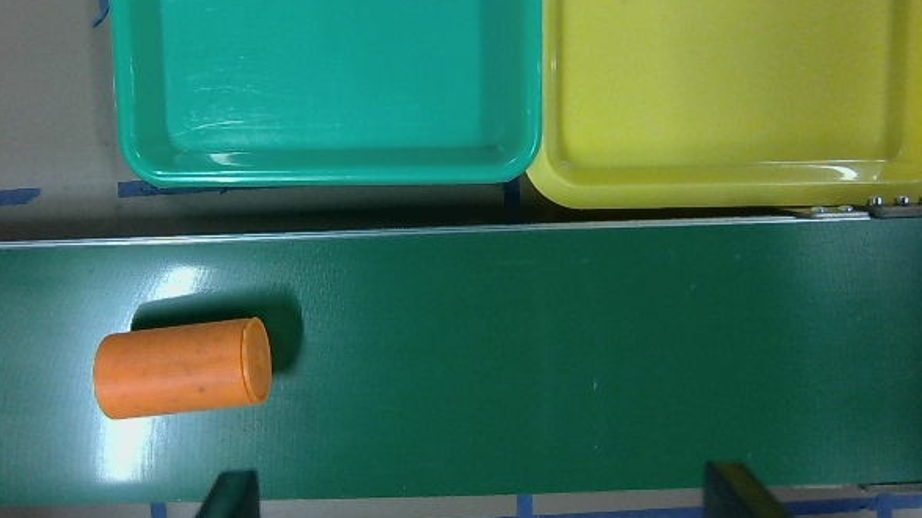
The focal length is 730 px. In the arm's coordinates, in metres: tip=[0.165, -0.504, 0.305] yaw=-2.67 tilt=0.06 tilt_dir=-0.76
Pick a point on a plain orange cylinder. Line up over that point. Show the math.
Plain orange cylinder: pixel (215, 364)
Where the gripper would land: (455, 303)
Error right in the picture ≈ -0.124 m
Error up in the picture ≈ -0.025 m
Picture right, in the arm's axes = (cos(yaw), sin(yaw)) = (cos(-2.67), sin(-2.67)) = (-0.891, -0.454)
Picture up, in the arm's axes = (-sin(yaw), cos(yaw)) = (0.454, -0.891)
Move = error right × picture right + error up × picture up = -0.124 × (-0.891, -0.454) + (-0.025) × (0.454, -0.891) = (0.099, 0.079) m
Target = tip + move = (0.165, -0.504) + (0.099, 0.079) = (0.264, -0.425) m
Distance to move = √(0.099² + 0.079²) = 0.127 m
Lined up to begin with (within 0.02 m)? 0.127 ≥ 0.02, so no
